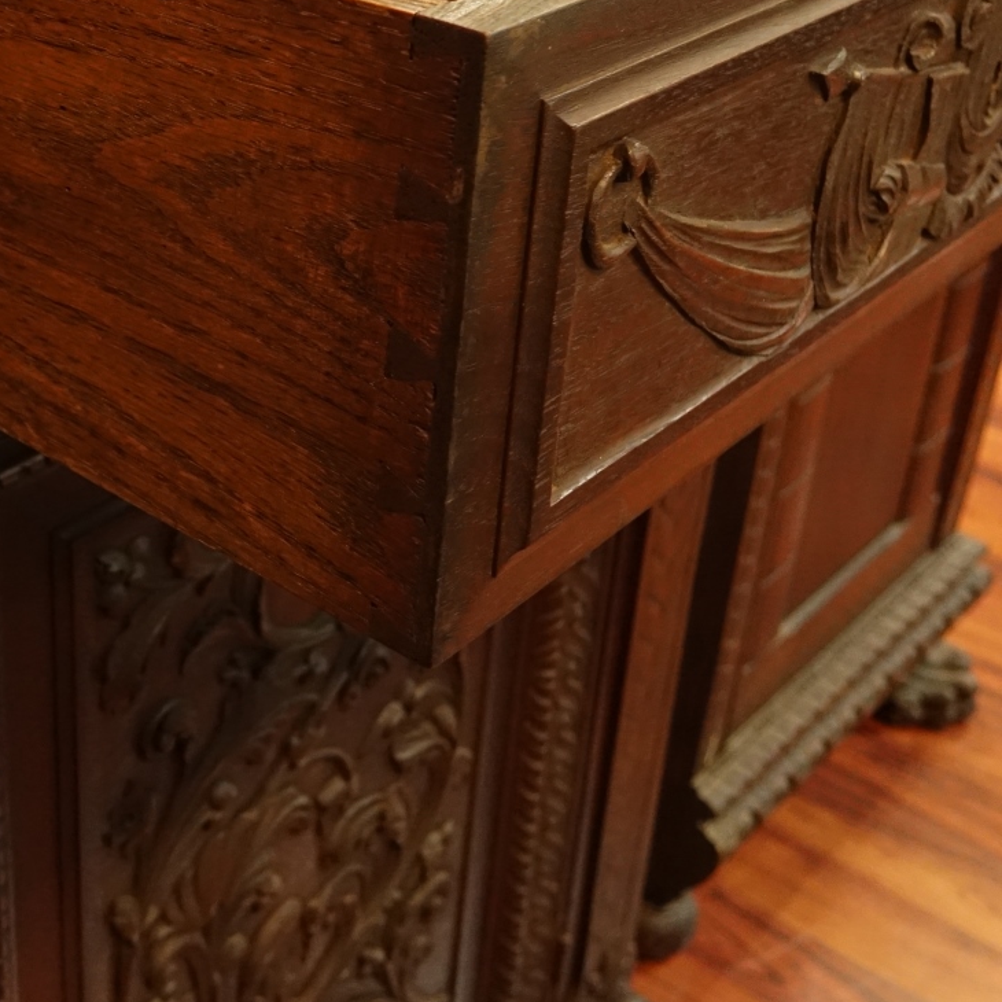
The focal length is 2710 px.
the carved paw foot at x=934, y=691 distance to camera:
1.84m.
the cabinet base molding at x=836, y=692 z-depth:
1.73m.
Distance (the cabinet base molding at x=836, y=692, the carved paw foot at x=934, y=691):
0.15m.
